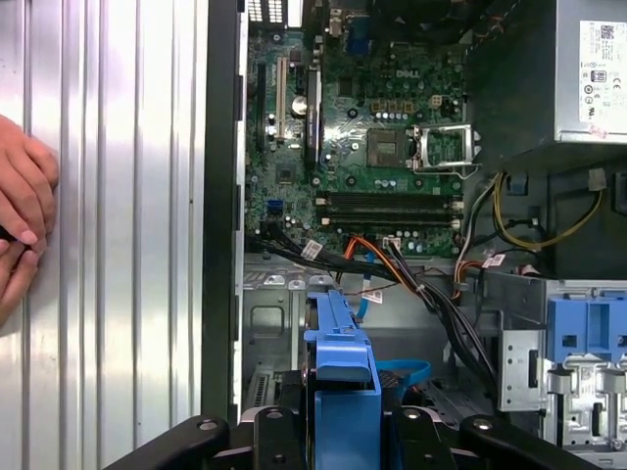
When the point at (x=235, y=399) and the point at (x=92, y=59) are compared by camera distance, the farther is the point at (x=92, y=59).
When the point at (x=145, y=136) and the point at (x=534, y=49) are compared by camera distance, the farther is the point at (x=145, y=136).
When the point at (x=409, y=206) and the point at (x=534, y=65) are compared by camera distance, the farther is the point at (x=409, y=206).
The actual distance between the point at (x=534, y=65) and the point at (x=92, y=59) is close to 0.447 m.
The point at (x=597, y=316) appears at a camera distance of 0.284 m.
Measured point to point, the point at (x=597, y=316) and the point at (x=235, y=399) are 0.270 m apart.
The real-world distance between the point at (x=145, y=136) and the point at (x=409, y=206) is approximately 0.303 m.
